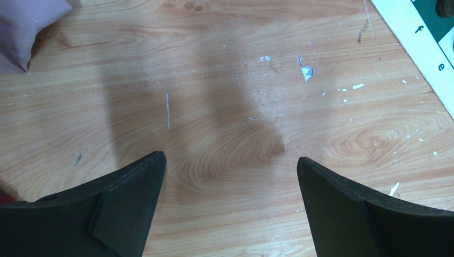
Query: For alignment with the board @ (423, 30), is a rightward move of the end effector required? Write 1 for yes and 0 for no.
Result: 1
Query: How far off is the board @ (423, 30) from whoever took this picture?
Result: About 16.0 centimeters from the camera.
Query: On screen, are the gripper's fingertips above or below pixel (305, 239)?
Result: In the image, the gripper's fingertips are above pixel (305, 239).
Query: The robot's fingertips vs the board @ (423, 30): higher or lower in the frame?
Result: The robot's fingertips are lower in the frame.
